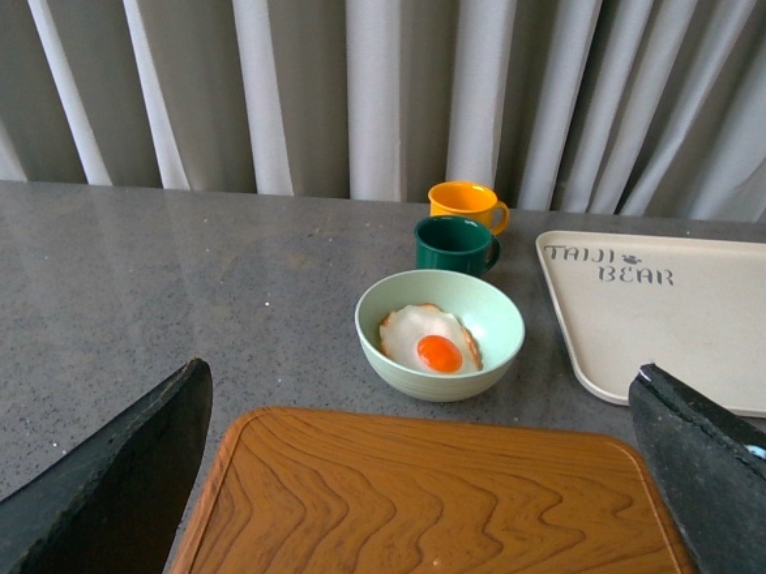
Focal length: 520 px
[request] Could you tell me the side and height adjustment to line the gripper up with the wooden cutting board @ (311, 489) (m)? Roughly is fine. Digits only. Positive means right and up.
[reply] [-0.04, -0.21]
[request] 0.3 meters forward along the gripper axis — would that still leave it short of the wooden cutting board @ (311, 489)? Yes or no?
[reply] No.
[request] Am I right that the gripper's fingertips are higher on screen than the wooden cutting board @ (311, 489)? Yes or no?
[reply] Yes.
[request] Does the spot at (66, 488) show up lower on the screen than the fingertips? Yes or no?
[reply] Yes.
